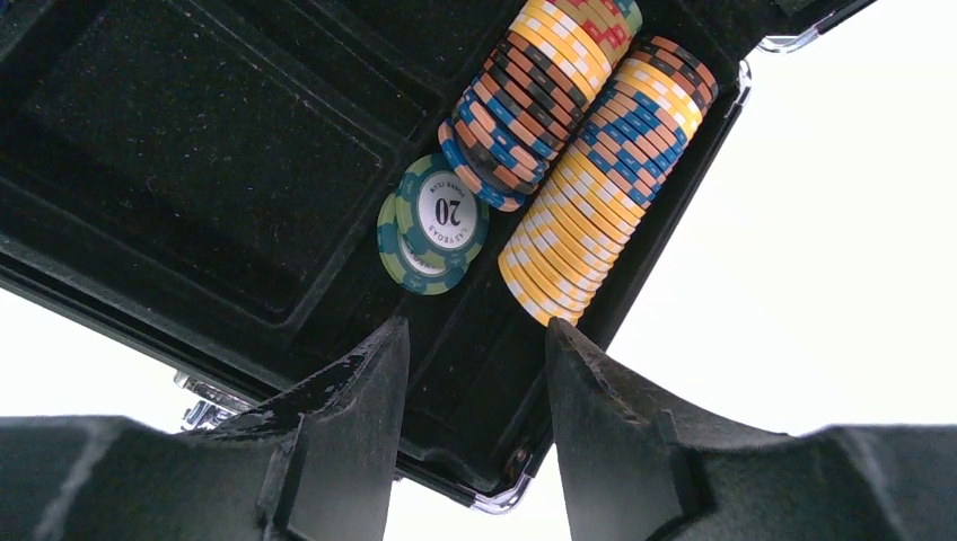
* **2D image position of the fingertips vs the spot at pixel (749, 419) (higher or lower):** Higher
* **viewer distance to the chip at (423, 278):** 16.4 cm
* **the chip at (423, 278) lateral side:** Left
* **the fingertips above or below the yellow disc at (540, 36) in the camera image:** Below
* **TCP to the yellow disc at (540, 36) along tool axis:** 7.8 cm
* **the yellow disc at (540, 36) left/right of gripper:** Right
